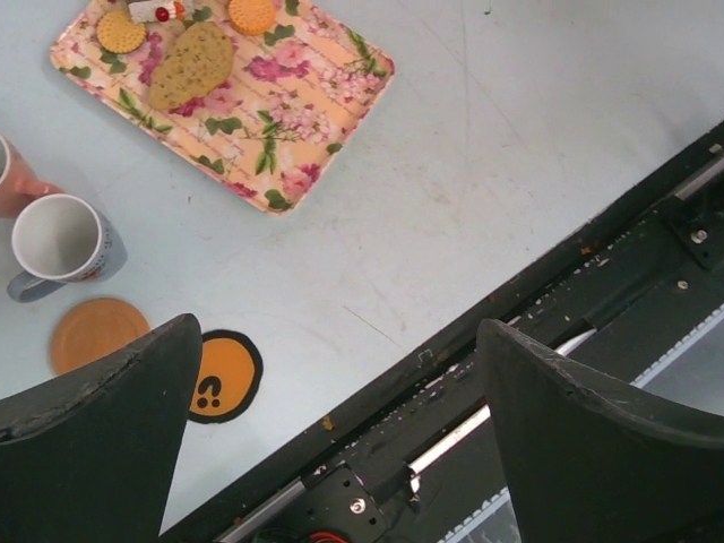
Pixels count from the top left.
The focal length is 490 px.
Horizontally, the gripper falls on this side of the large biscuit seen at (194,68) in the photo: right
Horizontally, the floral tray seen at (260,132) falls on this side of the gripper in the photo: left
